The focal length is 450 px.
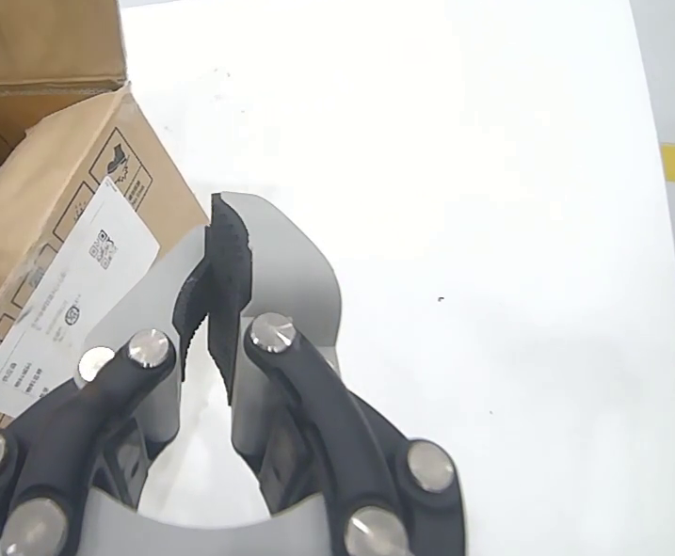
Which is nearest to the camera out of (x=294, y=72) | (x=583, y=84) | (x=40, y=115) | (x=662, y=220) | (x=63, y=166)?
(x=63, y=166)

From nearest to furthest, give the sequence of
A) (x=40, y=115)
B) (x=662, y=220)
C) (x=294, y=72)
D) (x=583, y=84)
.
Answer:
(x=40, y=115) < (x=662, y=220) < (x=583, y=84) < (x=294, y=72)

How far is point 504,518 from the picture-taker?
0.874ft

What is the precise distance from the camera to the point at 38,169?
0.720ft

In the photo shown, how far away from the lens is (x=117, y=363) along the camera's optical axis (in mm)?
76

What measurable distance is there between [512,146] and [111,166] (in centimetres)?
29.5

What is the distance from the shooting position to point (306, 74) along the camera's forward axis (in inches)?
17.24

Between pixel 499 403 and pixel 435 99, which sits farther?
pixel 435 99

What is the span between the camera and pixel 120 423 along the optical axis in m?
0.071

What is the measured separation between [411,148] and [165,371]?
338 millimetres

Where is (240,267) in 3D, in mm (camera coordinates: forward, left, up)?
(104, 23, 2)

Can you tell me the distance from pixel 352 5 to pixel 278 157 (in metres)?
0.216

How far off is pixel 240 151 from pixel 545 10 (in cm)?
30.7

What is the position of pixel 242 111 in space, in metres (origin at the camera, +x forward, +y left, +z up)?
(0.428, 0.094, 0.163)

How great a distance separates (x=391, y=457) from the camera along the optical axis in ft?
0.257

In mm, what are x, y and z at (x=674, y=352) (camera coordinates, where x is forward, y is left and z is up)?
(296, -184, -41)

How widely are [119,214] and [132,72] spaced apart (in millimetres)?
327

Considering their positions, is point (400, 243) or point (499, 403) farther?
point (400, 243)

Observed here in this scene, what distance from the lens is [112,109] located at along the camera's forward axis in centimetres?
23.1

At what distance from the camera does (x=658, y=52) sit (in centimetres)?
121.5

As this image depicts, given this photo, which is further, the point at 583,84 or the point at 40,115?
the point at 583,84

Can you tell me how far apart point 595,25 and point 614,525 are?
37.8 cm

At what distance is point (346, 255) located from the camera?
0.345 meters
